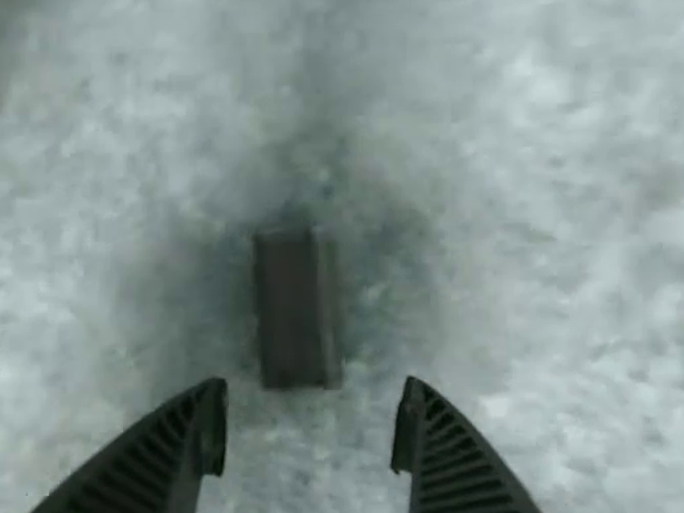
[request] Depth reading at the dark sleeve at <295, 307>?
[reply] 12.7cm
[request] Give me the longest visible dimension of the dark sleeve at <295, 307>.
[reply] 3.5cm
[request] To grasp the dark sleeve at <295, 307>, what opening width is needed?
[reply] 1.9cm
